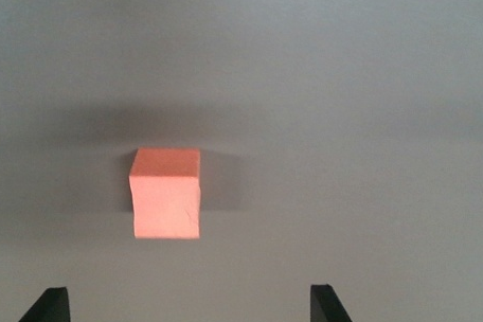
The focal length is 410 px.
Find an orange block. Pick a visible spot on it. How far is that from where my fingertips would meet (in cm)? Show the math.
Where the fingertips would meet: pixel (190, 292), depth ≈ 16.4 cm
Orange block: pixel (164, 174), depth ≈ 36.5 cm
Forward = object depth - fingertip depth = 36.5 - 16.4 = 20.1 cm
Right of the fingertips ≈ -3.6 cm
Down from the fingertips ≈ -3.3 cm
Distance = √(forward² + right² + down²) = √(20.1² + (-3.6)² + (-3.3)²) = 20.7 cm
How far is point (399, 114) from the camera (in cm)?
39.6
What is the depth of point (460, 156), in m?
0.414
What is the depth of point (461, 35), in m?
0.367
